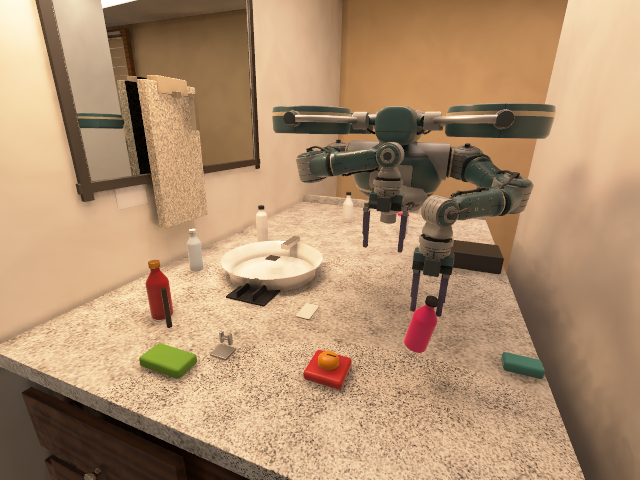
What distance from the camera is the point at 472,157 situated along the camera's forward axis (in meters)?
0.89

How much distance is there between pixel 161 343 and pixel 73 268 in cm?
46.7

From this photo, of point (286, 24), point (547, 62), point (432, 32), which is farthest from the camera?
point (432, 32)

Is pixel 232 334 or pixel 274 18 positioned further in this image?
pixel 274 18

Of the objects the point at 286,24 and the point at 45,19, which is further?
the point at 286,24

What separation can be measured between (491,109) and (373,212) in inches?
66.65

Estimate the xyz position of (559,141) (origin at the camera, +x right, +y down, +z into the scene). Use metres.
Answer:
(1.011, -0.416, 1.347)

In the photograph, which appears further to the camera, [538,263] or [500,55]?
[500,55]

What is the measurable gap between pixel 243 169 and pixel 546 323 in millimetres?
1627

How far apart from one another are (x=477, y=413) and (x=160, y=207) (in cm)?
125.2

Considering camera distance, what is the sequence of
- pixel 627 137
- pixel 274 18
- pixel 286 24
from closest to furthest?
pixel 627 137 → pixel 274 18 → pixel 286 24

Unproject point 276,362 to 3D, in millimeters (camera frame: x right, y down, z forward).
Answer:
(-115, 323, 840)

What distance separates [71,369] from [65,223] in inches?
18.39

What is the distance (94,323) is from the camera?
99.4cm

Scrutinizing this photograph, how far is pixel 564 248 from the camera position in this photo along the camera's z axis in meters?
1.14

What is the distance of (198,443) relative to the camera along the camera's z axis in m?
0.63

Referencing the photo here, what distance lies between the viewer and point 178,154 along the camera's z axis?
130.8 cm

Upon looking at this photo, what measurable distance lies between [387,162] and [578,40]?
48.11 inches

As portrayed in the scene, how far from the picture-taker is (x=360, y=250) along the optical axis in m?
1.63

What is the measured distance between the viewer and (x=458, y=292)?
4.010 feet

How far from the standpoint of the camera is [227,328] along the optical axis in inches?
38.57

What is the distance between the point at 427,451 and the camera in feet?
2.01

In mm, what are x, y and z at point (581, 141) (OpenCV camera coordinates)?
(919, -346, 1121)
